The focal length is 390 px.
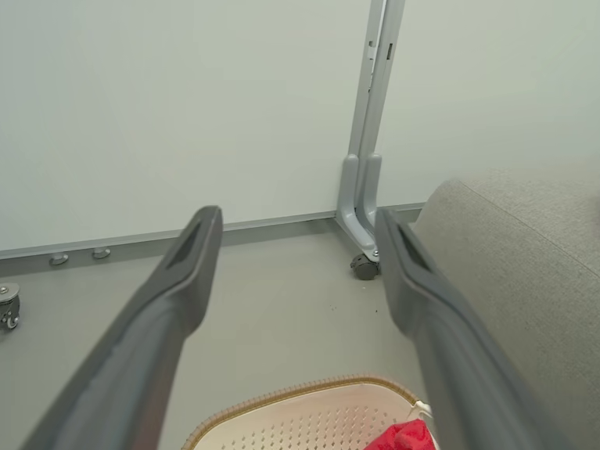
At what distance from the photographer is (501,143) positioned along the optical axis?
1.104 meters

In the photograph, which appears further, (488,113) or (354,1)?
(488,113)

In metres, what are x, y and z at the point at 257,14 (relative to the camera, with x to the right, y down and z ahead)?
(-0.079, -0.403, 0.698)

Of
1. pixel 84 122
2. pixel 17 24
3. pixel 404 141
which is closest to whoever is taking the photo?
pixel 17 24

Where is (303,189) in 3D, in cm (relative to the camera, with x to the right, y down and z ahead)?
(1.0, -9.0, 94.9)

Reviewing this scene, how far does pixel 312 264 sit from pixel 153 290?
2.867ft

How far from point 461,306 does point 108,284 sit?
0.877 metres

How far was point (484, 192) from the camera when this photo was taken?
60.2 centimetres

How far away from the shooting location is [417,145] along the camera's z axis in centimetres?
100.1

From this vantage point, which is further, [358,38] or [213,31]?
[358,38]

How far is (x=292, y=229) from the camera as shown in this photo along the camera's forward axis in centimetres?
106.6

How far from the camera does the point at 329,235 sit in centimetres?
105.5

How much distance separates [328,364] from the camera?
2.333 feet

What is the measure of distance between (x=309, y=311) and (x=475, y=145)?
2.209 feet

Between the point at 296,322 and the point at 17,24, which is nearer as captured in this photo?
the point at 17,24

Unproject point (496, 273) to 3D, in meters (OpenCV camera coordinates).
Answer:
(0.273, 0.066, 0.541)

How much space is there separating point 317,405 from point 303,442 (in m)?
0.060

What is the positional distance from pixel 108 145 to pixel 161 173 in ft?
0.386

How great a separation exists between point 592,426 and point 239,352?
20.26 inches

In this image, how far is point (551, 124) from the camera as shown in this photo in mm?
1136

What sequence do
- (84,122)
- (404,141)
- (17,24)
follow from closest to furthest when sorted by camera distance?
(17,24)
(84,122)
(404,141)

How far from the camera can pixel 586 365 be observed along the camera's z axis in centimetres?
43.0

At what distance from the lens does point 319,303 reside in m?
0.840
